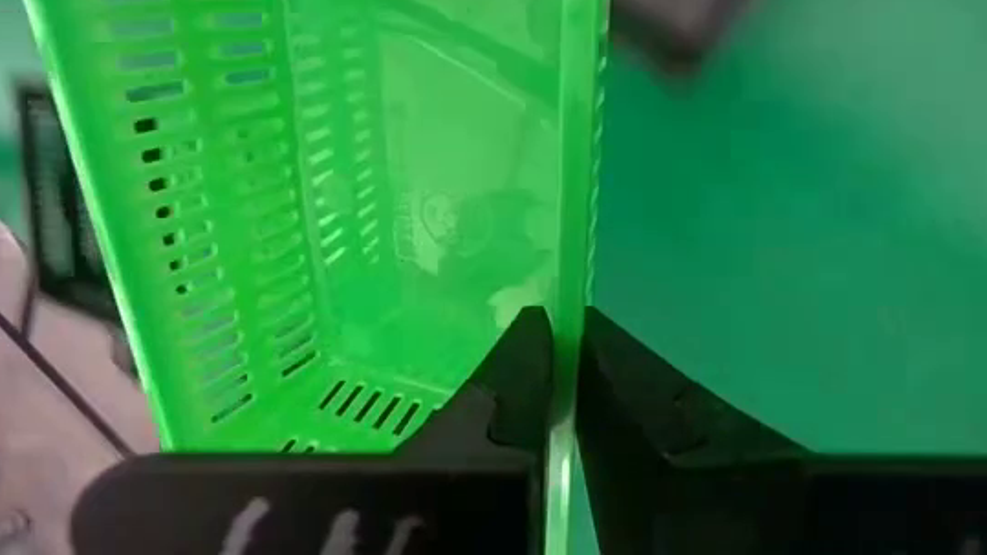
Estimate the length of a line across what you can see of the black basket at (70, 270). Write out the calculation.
Actual size ~ 15.1 cm
Opposite edges: (17, 89), (82, 310)
Apparent size = sqrt((82 - 17)**2 + (310 - 89)**2) = 230 px
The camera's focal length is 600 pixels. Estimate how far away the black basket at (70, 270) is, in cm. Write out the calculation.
Distance = focal length * actual size / apparent size = 600 * 15.1 / 230 = 39.4 cm
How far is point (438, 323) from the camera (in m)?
0.199
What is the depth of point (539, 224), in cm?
17.6
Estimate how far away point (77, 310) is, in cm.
40.3
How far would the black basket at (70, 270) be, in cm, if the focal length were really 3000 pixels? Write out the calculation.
Distance = focal length * actual size / apparent size = 3000 * 15.1 / 230 = 197.0 cm
